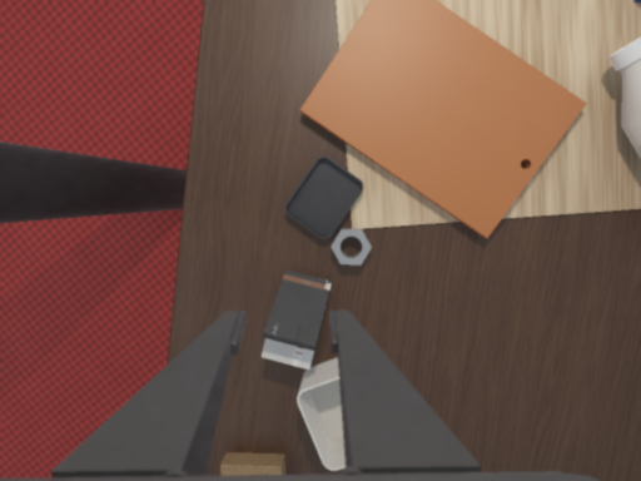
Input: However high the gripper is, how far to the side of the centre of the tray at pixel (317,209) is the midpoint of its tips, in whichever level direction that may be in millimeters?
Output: 43 millimeters.
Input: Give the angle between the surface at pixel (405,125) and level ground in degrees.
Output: 0°.
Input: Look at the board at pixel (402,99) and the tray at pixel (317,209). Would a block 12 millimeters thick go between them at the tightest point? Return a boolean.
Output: True
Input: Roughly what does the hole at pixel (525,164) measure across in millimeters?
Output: 9 millimeters.
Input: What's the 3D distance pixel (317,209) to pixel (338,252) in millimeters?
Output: 45 millimeters.
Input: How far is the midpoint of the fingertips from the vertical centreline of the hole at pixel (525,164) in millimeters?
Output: 188 millimeters.
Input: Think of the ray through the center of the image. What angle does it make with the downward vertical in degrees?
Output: 7°.
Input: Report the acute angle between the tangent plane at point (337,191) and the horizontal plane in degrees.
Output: 0°.
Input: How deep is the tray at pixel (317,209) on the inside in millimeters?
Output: 8 millimeters.
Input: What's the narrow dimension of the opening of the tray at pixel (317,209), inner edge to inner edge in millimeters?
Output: 48 millimeters.
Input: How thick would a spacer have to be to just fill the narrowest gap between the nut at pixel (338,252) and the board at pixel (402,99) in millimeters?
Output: 57 millimeters.
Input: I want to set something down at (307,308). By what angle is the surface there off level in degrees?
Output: 52°.
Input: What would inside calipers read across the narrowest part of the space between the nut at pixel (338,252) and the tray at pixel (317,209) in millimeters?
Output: 4 millimeters.
